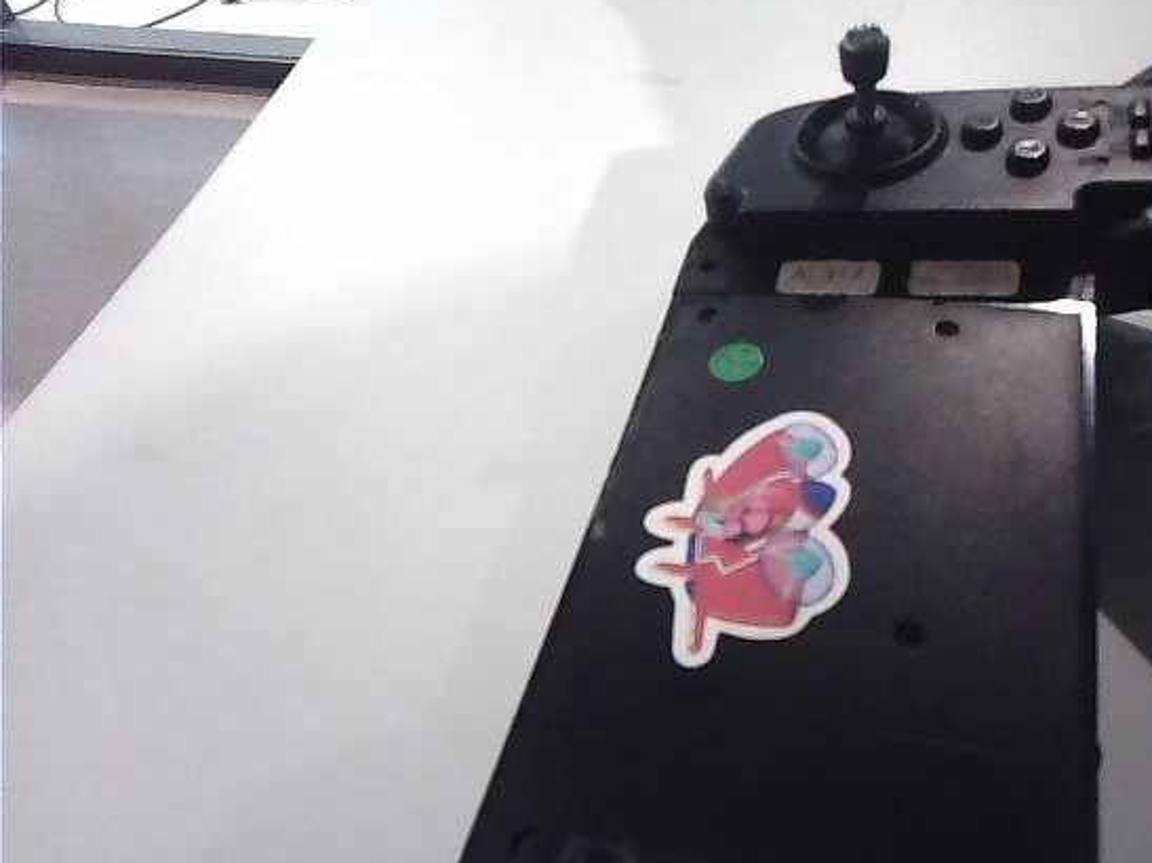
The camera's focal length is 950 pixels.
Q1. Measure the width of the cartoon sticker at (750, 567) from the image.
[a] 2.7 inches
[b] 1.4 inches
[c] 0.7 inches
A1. [b]

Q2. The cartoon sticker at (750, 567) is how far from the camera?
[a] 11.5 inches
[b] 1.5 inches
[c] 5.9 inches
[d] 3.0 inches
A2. [c]

